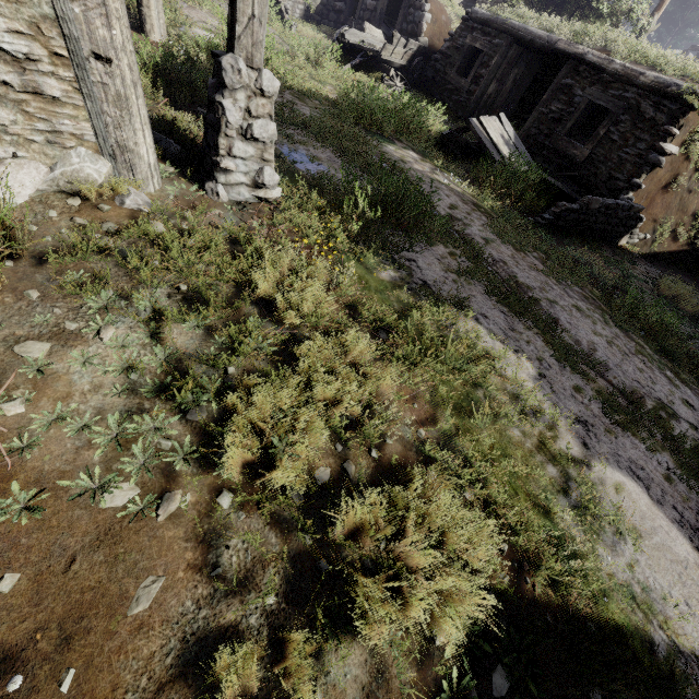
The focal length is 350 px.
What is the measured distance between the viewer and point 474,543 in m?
2.11

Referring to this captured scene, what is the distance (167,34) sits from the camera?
7203 millimetres

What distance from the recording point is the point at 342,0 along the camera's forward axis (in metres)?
15.7

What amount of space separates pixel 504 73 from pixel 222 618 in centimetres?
1496

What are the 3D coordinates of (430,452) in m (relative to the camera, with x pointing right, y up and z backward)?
(0.60, -0.76, -2.56)

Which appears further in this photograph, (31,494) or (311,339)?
(311,339)

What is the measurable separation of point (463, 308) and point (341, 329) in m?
1.58

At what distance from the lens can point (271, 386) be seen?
2.35 meters

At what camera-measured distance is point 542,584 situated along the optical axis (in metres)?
2.27

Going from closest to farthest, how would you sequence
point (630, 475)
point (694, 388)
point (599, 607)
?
point (599, 607)
point (630, 475)
point (694, 388)

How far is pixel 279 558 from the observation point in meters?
1.87

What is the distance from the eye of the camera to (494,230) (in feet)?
19.0

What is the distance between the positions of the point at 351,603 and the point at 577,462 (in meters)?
2.21

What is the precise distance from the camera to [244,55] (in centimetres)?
337

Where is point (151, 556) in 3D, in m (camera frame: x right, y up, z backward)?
(-0.96, -1.00, -1.70)

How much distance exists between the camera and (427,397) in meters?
2.96

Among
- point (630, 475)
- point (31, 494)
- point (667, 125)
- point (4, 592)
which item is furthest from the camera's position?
point (667, 125)

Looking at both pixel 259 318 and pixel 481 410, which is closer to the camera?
pixel 259 318

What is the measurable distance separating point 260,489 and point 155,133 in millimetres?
4223

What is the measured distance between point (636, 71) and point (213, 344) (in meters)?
11.4

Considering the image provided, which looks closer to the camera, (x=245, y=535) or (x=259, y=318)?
(x=245, y=535)

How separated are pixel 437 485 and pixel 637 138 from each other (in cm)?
1021

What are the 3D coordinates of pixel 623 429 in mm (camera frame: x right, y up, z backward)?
(2694, -790, -3441)
